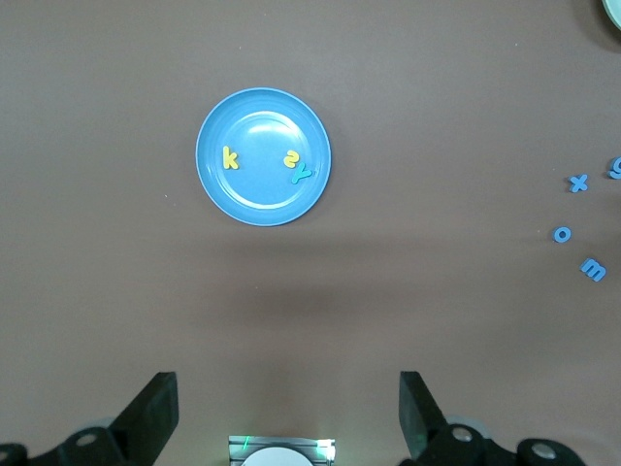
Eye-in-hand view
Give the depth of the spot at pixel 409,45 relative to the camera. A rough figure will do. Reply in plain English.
The estimated depth of the spot at pixel 409,45 from the camera is 21 inches.

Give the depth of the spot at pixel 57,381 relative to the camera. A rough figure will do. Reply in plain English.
The estimated depth of the spot at pixel 57,381 from the camera is 26 inches.

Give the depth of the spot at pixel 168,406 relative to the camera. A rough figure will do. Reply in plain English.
The estimated depth of the spot at pixel 168,406 from the camera is 6 inches.

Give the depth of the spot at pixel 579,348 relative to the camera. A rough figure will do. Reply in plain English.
The estimated depth of the spot at pixel 579,348 from the camera is 25 inches.

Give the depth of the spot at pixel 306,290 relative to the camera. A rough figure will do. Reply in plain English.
The estimated depth of the spot at pixel 306,290 from the camera is 24 inches.

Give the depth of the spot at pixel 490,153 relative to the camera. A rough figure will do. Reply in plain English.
The estimated depth of the spot at pixel 490,153 from the camera is 22 inches.

